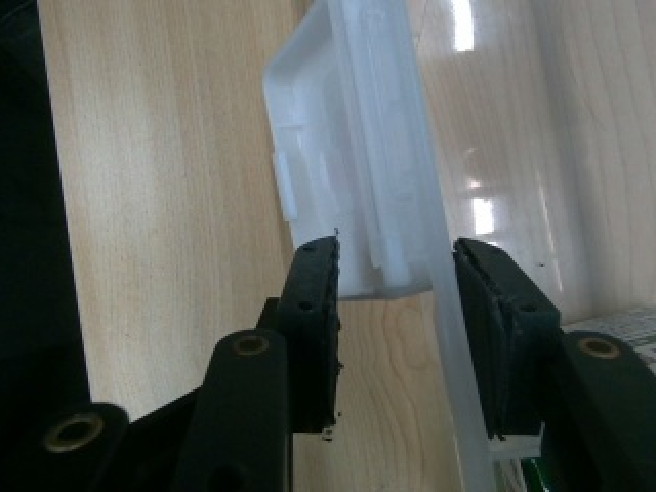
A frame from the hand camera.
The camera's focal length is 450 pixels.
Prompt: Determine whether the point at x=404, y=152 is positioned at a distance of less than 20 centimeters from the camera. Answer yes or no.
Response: Yes.

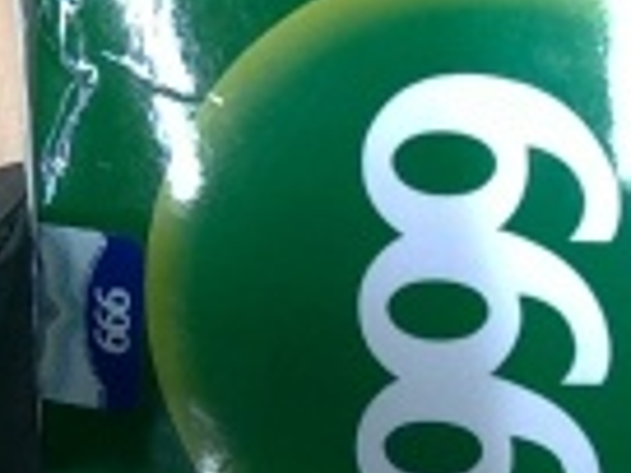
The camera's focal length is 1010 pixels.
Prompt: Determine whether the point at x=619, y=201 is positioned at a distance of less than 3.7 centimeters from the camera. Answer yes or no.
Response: No.

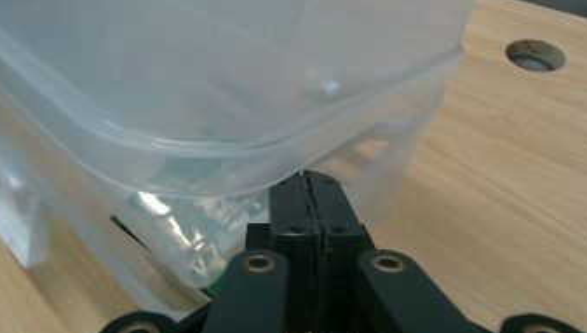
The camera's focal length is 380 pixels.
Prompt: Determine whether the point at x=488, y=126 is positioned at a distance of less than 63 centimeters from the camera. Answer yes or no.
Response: Yes.

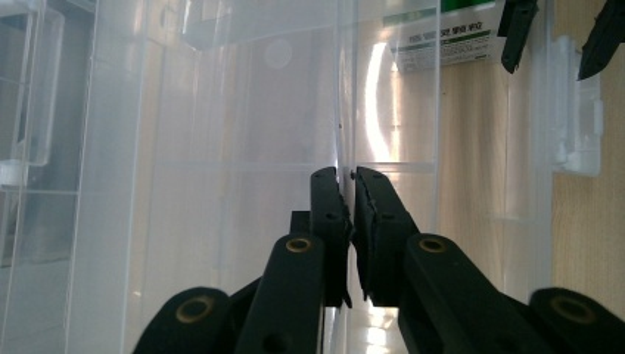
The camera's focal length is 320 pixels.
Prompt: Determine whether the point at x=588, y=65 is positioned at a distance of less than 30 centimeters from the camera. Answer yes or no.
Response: Yes.

